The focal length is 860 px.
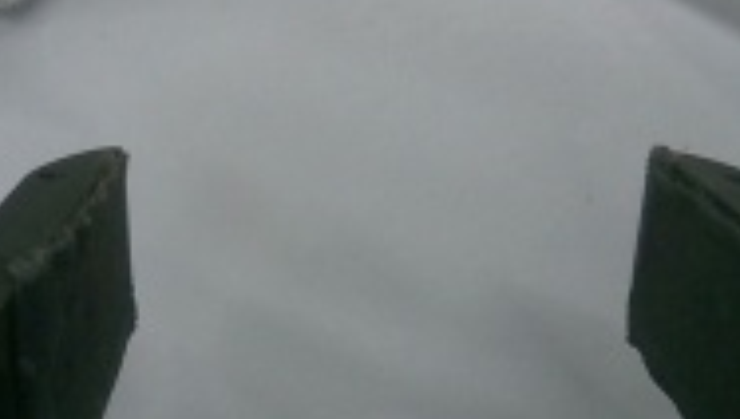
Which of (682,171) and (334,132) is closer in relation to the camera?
(682,171)

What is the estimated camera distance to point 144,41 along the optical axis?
146 millimetres

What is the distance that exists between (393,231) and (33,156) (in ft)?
0.197

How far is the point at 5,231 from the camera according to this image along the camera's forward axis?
7.4 cm

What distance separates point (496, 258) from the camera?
0.132 meters

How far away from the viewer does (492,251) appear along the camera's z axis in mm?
132

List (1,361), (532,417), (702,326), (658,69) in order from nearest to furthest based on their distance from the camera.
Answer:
(1,361), (702,326), (532,417), (658,69)

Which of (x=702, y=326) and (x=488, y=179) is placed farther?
(x=488, y=179)

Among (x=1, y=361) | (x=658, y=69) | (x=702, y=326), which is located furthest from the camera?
(x=658, y=69)

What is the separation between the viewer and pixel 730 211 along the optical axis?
0.273ft

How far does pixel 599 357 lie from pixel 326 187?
0.047 meters

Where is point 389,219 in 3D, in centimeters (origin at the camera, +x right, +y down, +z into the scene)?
(0.3, 0.1, 13.4)

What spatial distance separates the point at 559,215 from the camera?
13.4cm

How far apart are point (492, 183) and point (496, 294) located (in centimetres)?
1.8

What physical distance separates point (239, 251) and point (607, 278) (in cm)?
5.5

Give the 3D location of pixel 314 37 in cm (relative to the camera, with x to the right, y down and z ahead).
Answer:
(-1.0, -3.0, 14.6)

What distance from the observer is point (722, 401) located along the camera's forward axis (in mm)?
84

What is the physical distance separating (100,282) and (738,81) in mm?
109

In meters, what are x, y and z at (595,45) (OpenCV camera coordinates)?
(0.038, -0.028, 0.146)

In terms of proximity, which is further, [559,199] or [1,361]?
[559,199]

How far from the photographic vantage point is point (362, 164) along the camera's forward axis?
0.137m

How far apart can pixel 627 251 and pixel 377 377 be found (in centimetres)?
4.2

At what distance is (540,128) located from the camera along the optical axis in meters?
0.140
